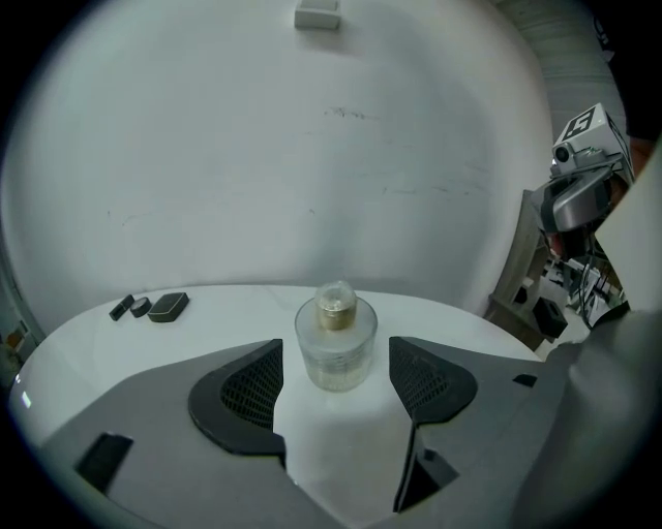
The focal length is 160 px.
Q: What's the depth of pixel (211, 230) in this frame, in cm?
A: 26.1 centimetres
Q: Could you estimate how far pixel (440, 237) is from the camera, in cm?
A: 40.1 centimetres
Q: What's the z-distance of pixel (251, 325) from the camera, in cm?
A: 20.9 centimetres
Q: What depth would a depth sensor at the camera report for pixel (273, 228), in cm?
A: 29.1 centimetres
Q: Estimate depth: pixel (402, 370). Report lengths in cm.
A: 7.1 centimetres
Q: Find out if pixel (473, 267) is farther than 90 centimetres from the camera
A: no
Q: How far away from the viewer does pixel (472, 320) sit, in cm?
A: 19.6 centimetres
